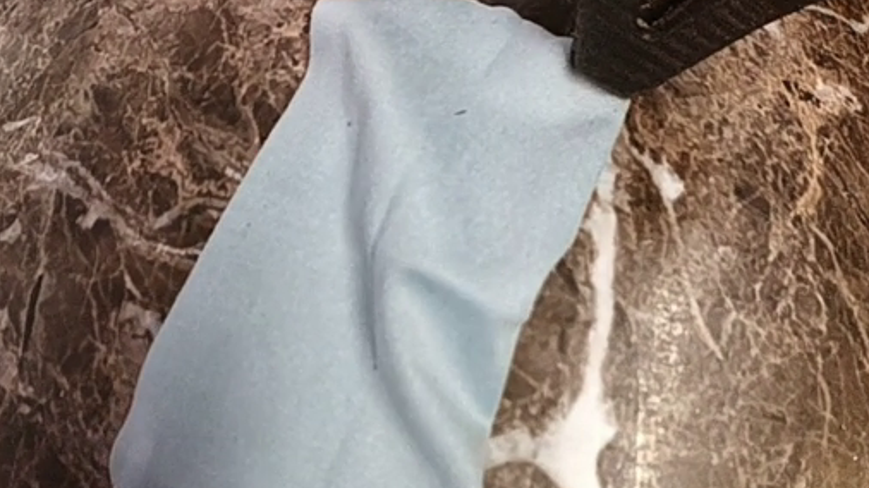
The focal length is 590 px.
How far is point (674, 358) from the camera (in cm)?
10.5
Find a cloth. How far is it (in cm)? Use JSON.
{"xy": [299, 451], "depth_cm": 10.1}
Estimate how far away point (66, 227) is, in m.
0.115
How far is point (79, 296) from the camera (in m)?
0.111
